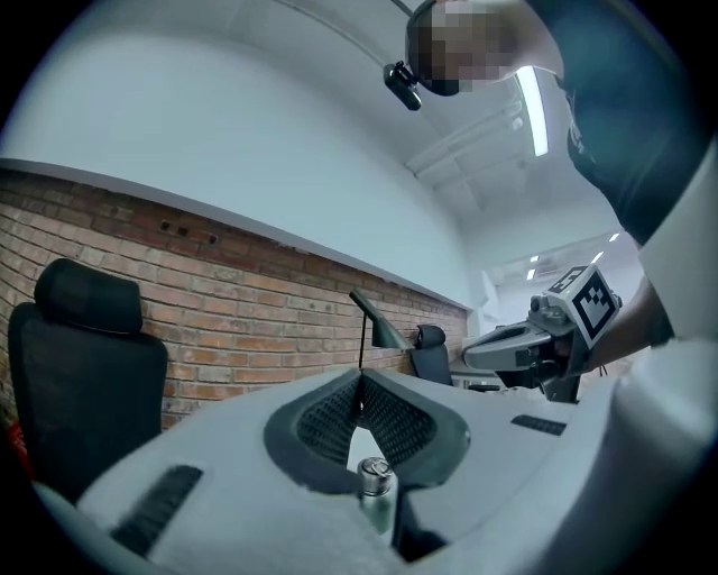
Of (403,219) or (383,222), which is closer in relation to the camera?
(383,222)

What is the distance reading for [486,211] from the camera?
238.9 centimetres

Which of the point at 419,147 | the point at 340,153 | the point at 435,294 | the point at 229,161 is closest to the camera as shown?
the point at 229,161

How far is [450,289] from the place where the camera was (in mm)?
1642

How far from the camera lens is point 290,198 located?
607 mm

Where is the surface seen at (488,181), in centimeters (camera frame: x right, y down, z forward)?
(187.4, -156.6, 186.1)

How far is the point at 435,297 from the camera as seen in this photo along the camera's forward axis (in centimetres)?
151.8

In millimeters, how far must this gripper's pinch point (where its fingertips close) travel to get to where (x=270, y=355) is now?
621

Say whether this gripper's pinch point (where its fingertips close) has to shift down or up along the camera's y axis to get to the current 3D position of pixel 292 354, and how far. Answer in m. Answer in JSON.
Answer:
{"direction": "down", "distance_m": 0.217}

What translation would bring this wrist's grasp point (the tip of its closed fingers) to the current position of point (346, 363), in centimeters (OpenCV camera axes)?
(-7.8, 32.4, 69.7)

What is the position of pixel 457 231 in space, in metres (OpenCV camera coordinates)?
(1.567, -0.915, 2.431)

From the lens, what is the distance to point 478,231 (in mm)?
2469

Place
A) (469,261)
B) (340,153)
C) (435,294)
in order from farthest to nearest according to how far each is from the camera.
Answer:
(469,261)
(435,294)
(340,153)

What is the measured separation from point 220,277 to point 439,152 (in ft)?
7.214

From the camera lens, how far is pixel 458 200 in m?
2.259

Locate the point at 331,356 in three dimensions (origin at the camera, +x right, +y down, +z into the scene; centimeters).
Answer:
(-13.5, 32.3, 76.1)

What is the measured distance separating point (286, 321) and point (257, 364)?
201 millimetres

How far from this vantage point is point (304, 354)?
674 millimetres

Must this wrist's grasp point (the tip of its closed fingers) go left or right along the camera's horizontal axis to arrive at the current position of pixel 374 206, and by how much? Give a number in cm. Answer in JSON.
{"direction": "right", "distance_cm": 8.0}

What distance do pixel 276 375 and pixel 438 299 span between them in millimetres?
1528

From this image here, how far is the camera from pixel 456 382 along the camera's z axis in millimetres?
1272

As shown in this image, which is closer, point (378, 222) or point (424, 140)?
point (378, 222)

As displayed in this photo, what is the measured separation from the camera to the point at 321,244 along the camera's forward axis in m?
0.675

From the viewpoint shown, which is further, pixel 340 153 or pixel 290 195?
pixel 340 153

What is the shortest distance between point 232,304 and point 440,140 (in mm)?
2214

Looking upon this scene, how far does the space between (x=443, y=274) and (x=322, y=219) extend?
1336 mm

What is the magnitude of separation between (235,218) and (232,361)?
49.8cm
